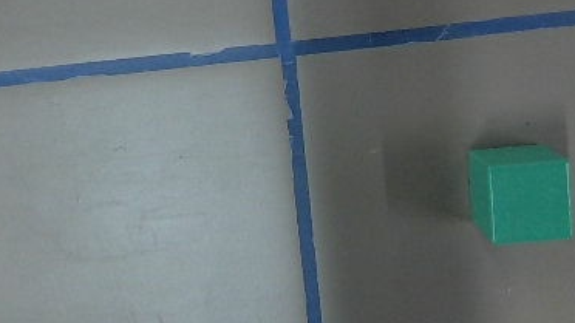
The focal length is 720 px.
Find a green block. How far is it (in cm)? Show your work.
Pixel: (520, 184)
Opposite edges: (472, 197), (569, 190)
Size in the image = sqrt((569 - 472)**2 + (197 - 190)**2) = 97 px
Real size ~ 5.8 cm
Depth = focal length * real size / size in the image = 720 * 5.8 / 97 = 43.1 cm
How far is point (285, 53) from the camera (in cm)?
46.7
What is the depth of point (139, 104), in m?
0.473
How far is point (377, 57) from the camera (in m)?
0.467
